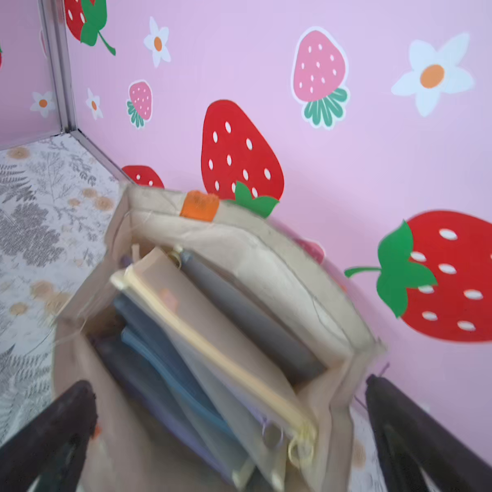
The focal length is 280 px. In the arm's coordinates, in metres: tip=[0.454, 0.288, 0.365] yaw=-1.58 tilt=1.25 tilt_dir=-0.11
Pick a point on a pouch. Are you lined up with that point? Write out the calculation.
Pouch: pixel (202, 323)
Where the gripper would land if lowered straight down: (140, 488)
Error right in the image ≈ 0.018 m
Error up in the image ≈ 0.104 m
Image right, in the arm's axes = (cos(yaw), sin(yaw)) = (cos(-1.58), sin(-1.58)) = (-0.009, -1.000)
Image up, in the arm's axes = (-sin(yaw), cos(yaw)) = (1.000, -0.009)
Move = error right × image right + error up × image up = 0.018 × (-0.009, -1.000) + 0.104 × (1.000, -0.009) = (0.104, -0.019) m
Goal = tip + move = (0.454, 0.288) + (0.104, -0.019) = (0.558, 0.269) m
Length of the move = √(0.104² + (-0.019)²) = 0.106 m
Lined up (within 0.02 m)? 0.106 ≥ 0.02, so no
